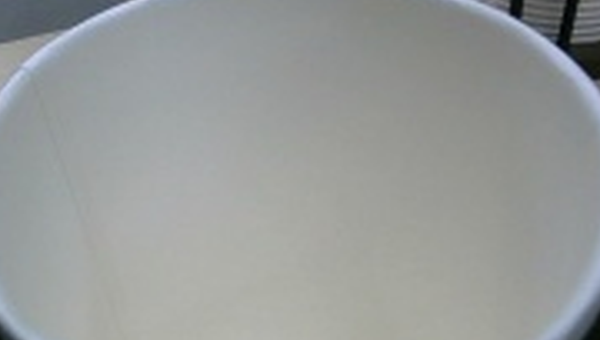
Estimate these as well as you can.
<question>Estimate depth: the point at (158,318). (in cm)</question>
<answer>The distance from the camera to the point at (158,318) is 11.6 cm.</answer>
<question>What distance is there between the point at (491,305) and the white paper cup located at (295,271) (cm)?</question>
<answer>The distance separating the point at (491,305) and the white paper cup located at (295,271) is roughly 3.9 cm.</answer>
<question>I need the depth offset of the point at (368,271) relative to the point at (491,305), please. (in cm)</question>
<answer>Measured from the camera, the point at (368,271) sits behind the point at (491,305) by 2.3 cm.</answer>
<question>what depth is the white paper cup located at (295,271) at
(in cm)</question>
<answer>In camera coordinates, the white paper cup located at (295,271) has a depth of 12.4 cm.</answer>
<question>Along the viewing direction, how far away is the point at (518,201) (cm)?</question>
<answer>In camera coordinates, the point at (518,201) has a depth of 8.6 cm.</answer>
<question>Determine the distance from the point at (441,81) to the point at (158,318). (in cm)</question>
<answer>The point at (441,81) and the point at (158,318) are 5.9 cm apart.</answer>
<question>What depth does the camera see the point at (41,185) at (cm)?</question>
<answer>The camera sees the point at (41,185) at a depth of 8.3 cm.</answer>
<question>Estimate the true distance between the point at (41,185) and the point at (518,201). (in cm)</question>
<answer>The point at (518,201) lies at a distance from the point at (41,185) of about 5.5 cm.</answer>
